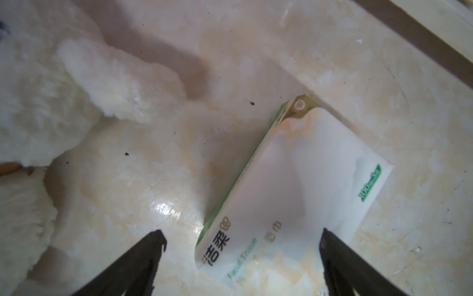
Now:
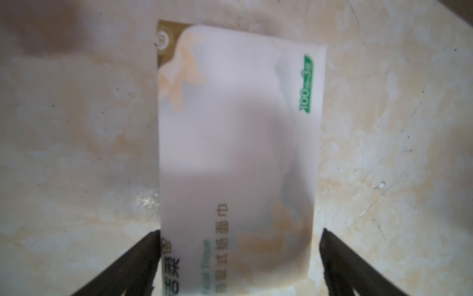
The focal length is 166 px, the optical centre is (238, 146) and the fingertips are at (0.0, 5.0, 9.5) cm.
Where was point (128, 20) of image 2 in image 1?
[236, 84]
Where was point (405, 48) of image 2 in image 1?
[450, 131]
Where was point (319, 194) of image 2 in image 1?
[357, 243]
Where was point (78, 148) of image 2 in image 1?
[182, 165]
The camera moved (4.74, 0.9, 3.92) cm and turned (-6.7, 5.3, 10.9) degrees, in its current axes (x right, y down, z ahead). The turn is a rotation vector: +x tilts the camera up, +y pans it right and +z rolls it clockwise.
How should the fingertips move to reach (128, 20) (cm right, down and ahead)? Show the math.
Match in image 1: (236, 84)
Lens distortion: small
Without the rotation = (236, 84) rotated by (6.7, -5.3, -10.9) degrees = (206, 63)
Shift in x = 206 - 128 = 78 px
Pixels from centre = 206 - 238 = -32 px
Depth = (focal length * move right - pixels from centre * move ahead) / shift = (166 * 4.74 - (-32) * 3.92) / 78 = (786.84 - (-125.44)) / 78 = 912.28 / 78 = 11.7 cm
Right of the camera ~ -7.8 cm
Down from the camera ~ -8.3 cm
From the fingertips = (right, down, depth) - fingertips = (-7.8, -8.3, 11.7) - (0.0, 5.0, 9.5) = (-7.8, -13.3, 2.2) cm
Between the fingers? no
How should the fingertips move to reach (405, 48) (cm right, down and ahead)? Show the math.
Match in image 1: (450, 131)
Lens distortion: small, but non-square pixels can throw off triangulation
Depth by eye ~ 16.1 cm
Right of the camera ~ 16.2 cm
Down from the camera ~ -8.9 cm
From the fingertips = (right, down, depth) - fingertips = (16.2, -8.9, 16.1) - (0.0, 5.0, 9.5) = (16.2, -13.9, 6.6) cm
Between the fingers? no
